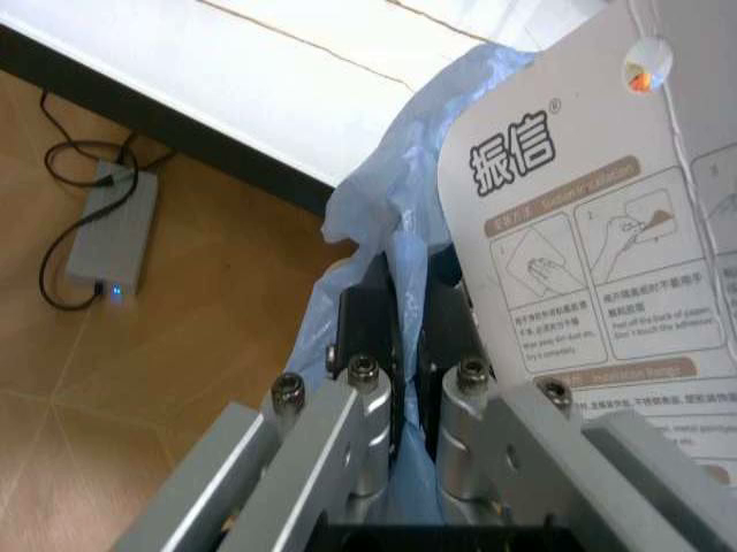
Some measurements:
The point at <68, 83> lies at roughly 23.2 centimetres from the camera.
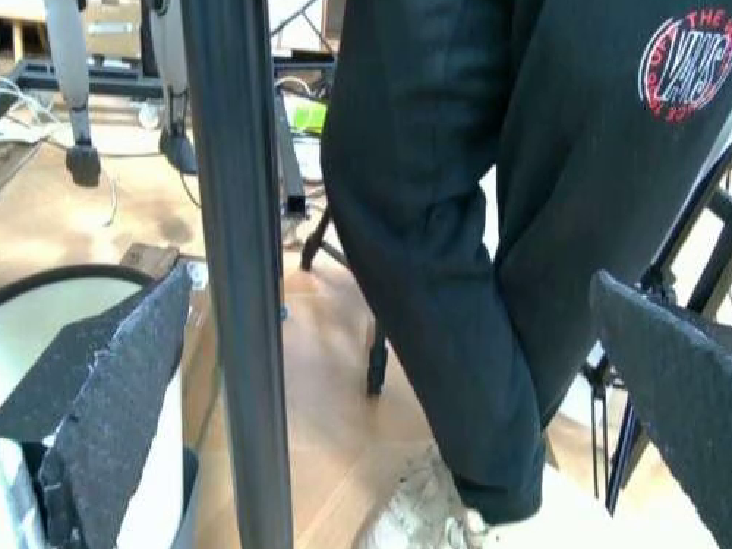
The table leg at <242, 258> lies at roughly 29.1 centimetres from the camera.
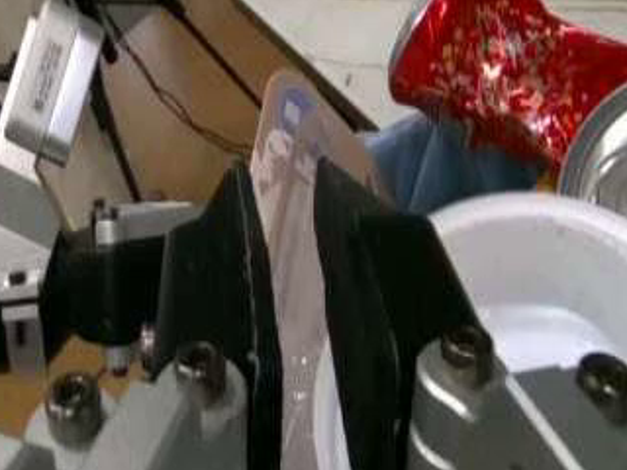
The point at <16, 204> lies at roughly 19.4 centimetres from the camera.
